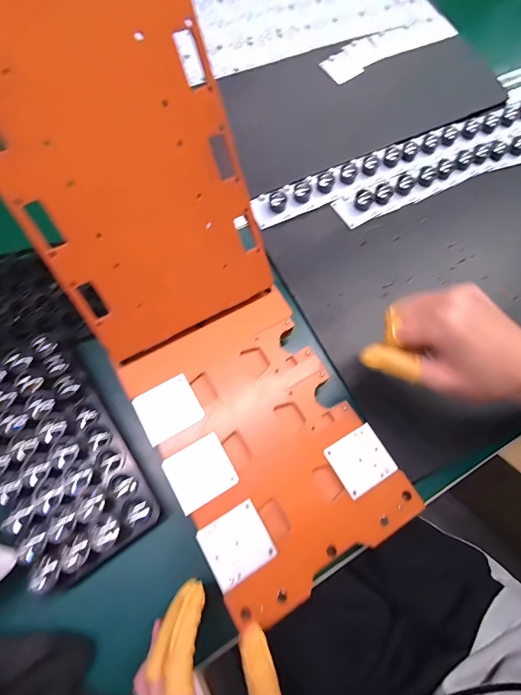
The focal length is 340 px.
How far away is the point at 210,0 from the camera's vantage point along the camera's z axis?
0.471m

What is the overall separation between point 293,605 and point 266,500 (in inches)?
2.86

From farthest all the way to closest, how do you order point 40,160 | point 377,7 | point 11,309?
point 377,7
point 11,309
point 40,160

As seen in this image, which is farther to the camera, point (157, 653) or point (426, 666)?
point (426, 666)

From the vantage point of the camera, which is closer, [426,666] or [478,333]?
[478,333]

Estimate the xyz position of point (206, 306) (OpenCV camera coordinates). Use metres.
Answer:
(-0.049, -0.037, 0.304)

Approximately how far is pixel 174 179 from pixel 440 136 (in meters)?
0.391

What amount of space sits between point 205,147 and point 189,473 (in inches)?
10.01

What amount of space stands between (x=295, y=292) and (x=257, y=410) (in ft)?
0.489

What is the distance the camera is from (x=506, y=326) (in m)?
0.257

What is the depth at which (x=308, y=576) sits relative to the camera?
0.836ft

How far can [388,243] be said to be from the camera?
405 millimetres

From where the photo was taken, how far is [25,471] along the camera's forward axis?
0.270 metres

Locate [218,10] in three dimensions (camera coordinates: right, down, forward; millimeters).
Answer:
(-58, -470, 470)

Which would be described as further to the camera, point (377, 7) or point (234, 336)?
point (377, 7)

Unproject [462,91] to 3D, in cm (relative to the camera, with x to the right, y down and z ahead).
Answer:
(32.3, -41.0, 54.0)

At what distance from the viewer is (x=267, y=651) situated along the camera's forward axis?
215 millimetres

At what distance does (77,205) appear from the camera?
9.14 inches

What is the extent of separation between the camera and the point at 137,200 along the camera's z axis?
0.249 metres

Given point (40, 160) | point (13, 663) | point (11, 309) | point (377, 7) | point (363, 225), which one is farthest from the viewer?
point (377, 7)

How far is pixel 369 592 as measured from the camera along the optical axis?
417 millimetres

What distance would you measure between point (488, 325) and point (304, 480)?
0.603ft

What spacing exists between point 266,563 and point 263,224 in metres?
0.341
